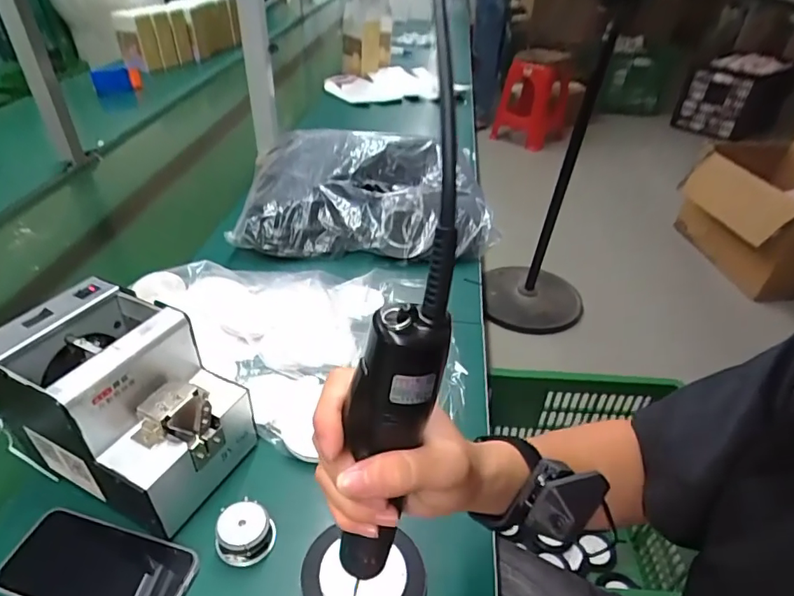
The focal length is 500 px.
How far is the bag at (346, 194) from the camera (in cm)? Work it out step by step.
Edge pixels: (227, 234), (496, 237)
Real size: about 45.6 cm
Size in the image = sqrt((496 - 227)^2 + (237 - 234)^2) = 269 px
Distance = focal length * real size / size in the image = 500 * 45.6 / 269 = 84.8 cm
